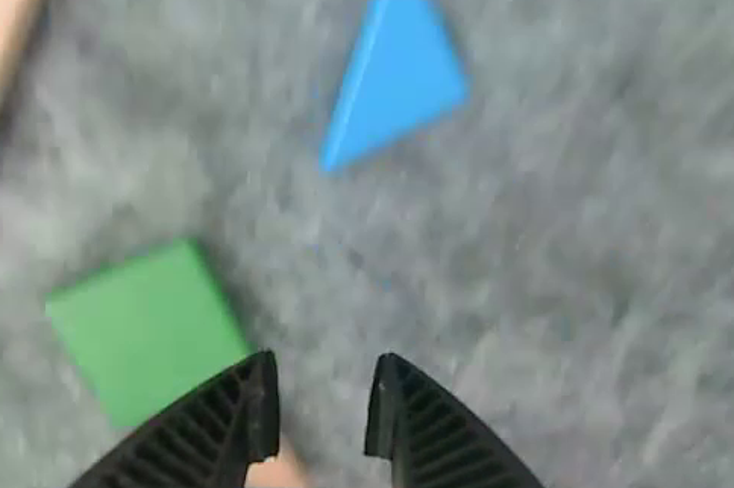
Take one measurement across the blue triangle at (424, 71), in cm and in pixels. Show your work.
True size ~ 2.3 cm
Opposite edges: (356, 49), (466, 86)
Size in the image = sqrt((466 - 356)**2 + (86 - 49)**2) = 116 px
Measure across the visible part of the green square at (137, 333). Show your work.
True size ~ 3.6 cm
Opposite edges: (77, 367), (220, 289)
Size in the image = sqrt((220 - 77)**2 + (367 - 289)**2) = 163 px
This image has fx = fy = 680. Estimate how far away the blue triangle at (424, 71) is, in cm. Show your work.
Depth = focal length * true size / size in the image = 680 * 2.3 / 116 = 13.5 cm
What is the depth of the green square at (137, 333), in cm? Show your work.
Depth = focal length * true size / size in the image = 680 * 3.6 / 163 = 15.0 cm
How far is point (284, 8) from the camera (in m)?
0.14
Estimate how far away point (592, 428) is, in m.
0.17
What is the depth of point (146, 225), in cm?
14.9
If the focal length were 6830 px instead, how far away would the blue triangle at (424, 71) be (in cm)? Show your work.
Depth = focal length * true size / size in the image = 6830 * 2.3 / 116 = 135.4 cm
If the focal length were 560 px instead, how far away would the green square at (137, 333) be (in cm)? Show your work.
Depth = focal length * true size / size in the image = 560 * 3.6 / 163 = 12.4 cm
